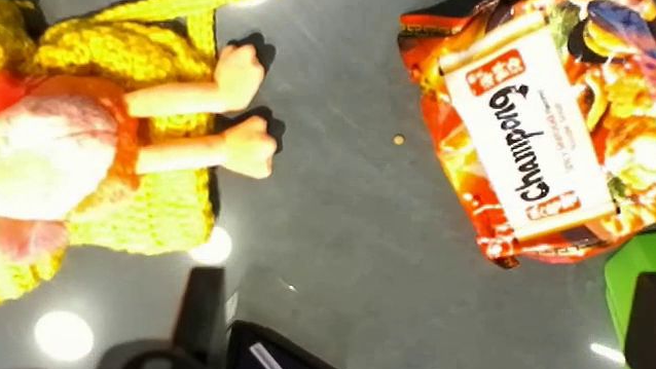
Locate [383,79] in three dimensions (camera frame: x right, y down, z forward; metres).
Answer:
(0.030, -0.058, 0.420)

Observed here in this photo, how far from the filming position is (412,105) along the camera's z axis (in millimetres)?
427

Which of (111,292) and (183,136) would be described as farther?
(111,292)

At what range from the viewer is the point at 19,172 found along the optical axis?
0.357 metres

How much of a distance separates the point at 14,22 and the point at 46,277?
0.492 ft

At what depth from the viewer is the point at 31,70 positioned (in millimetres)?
398

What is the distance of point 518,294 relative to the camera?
1.584 feet

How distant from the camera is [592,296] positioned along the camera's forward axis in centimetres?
48.1

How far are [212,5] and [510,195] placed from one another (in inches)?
7.43

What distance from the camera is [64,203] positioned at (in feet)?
1.209

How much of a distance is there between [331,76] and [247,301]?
6.58 inches

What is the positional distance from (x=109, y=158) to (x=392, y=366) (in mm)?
254

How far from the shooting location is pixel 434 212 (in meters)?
0.458

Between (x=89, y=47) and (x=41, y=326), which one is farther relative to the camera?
(x=41, y=326)

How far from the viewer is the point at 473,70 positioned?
1.246ft

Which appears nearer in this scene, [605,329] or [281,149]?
[281,149]

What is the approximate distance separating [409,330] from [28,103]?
0.917ft

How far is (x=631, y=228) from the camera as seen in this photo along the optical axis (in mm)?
416

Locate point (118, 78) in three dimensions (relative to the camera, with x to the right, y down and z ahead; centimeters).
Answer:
(-11.1, -5.6, 40.0)

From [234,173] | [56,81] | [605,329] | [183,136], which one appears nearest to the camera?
[56,81]

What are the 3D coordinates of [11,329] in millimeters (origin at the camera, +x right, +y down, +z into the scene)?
(-223, 102, 520)

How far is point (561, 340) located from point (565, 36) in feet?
0.726

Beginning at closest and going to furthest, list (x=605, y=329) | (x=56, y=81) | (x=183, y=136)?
(x=56, y=81) < (x=183, y=136) < (x=605, y=329)
